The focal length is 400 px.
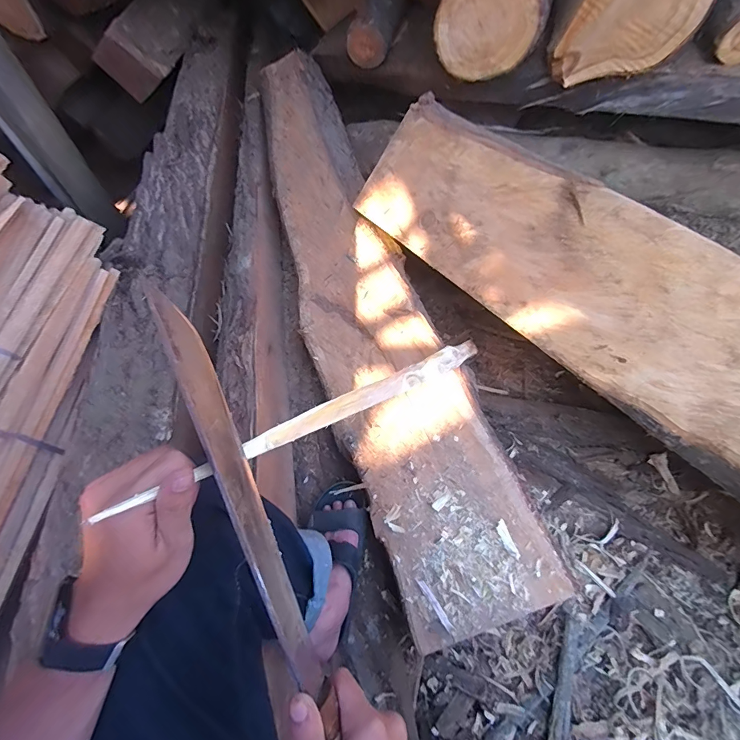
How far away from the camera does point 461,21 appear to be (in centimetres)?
84.8

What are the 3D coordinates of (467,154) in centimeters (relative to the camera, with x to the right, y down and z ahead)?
(19.7, -43.7, 81.2)

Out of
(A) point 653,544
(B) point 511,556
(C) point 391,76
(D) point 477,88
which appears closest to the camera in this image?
(B) point 511,556

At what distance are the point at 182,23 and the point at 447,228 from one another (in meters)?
1.519

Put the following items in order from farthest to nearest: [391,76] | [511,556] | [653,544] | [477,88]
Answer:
1. [391,76]
2. [477,88]
3. [653,544]
4. [511,556]

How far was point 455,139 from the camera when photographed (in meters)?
0.821

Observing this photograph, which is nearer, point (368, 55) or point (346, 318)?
point (346, 318)

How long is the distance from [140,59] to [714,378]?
1995 millimetres

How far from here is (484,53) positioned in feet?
2.864

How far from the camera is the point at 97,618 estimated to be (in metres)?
0.260

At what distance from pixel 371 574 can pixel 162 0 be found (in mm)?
2052

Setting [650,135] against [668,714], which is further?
[650,135]

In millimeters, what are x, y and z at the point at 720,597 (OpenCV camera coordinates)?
(653, 423, 746)

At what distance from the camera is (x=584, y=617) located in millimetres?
747

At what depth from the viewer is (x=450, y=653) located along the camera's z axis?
760 mm

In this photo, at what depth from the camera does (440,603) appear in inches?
25.42

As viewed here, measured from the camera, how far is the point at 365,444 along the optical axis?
0.781 metres

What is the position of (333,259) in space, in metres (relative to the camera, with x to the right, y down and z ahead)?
(-0.088, -0.268, 0.972)

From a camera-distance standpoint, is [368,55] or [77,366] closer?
[77,366]

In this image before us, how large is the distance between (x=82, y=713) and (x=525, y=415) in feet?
2.832

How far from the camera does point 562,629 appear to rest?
2.427 ft

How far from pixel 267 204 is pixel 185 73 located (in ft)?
2.543

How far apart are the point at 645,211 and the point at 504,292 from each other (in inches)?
9.78
